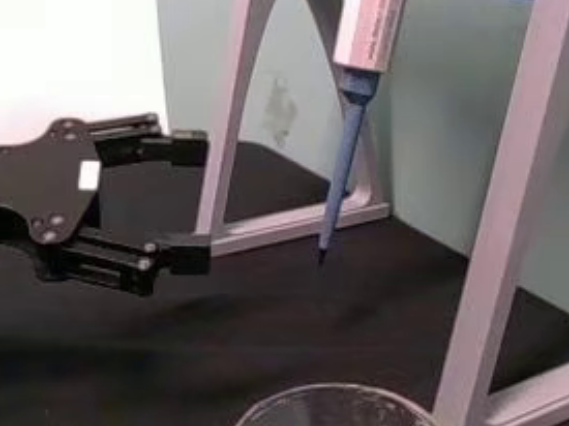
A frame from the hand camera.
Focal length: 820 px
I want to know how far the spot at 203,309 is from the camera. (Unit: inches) approx. 20.6 in
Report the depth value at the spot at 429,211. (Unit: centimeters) approx. 63.0 cm
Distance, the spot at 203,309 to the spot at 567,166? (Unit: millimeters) approx. 243 mm
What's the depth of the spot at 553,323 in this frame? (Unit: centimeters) approx. 49.3 cm
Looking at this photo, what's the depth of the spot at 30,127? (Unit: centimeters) approx. 106.6 cm
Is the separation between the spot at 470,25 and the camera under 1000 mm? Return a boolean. true
